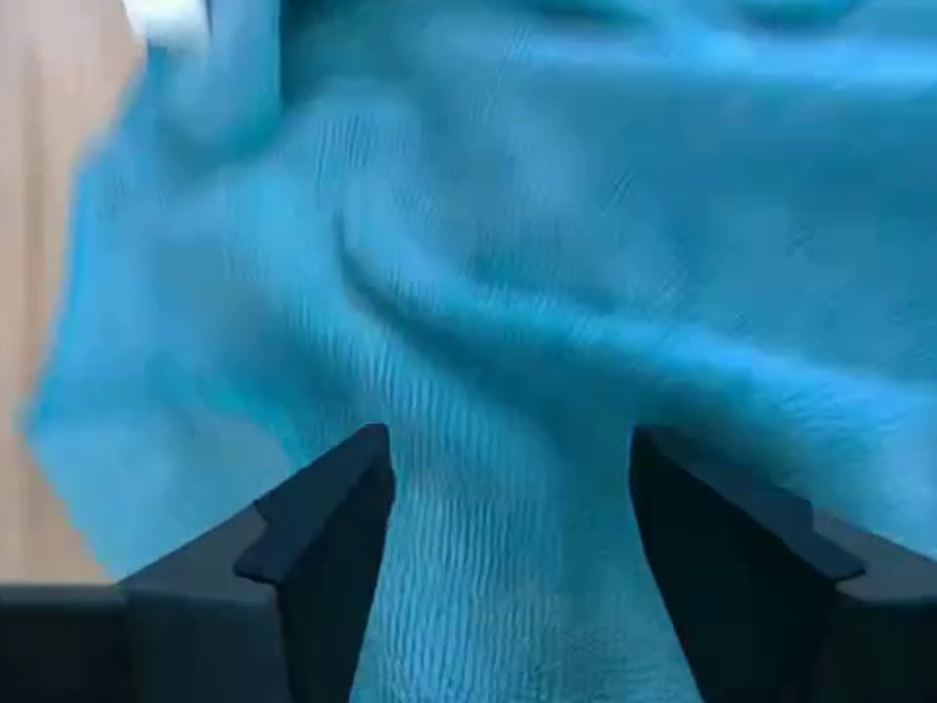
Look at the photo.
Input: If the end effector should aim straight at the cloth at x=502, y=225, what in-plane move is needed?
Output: left: 0.3 centimetres, then up: 3.2 centimetres
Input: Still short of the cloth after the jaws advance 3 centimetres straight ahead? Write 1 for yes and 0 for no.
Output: 1
